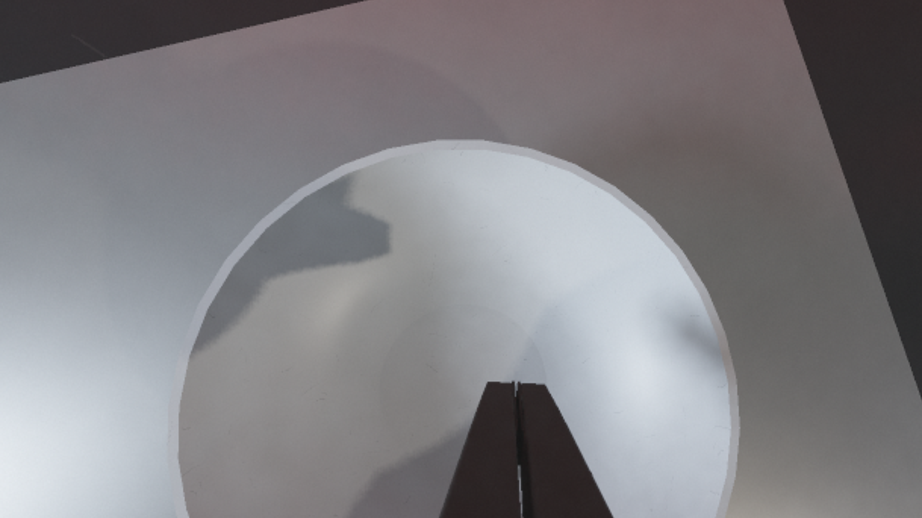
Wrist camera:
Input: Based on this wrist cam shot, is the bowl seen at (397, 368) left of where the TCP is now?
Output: Yes.
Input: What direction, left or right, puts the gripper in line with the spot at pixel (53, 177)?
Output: left
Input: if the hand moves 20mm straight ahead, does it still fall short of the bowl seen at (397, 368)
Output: Yes.
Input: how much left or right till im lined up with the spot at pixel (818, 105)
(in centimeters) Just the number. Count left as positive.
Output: -14.8
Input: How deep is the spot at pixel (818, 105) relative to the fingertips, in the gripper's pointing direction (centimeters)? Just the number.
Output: 12.7
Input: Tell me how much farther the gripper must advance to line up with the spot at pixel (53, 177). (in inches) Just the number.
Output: 3.0
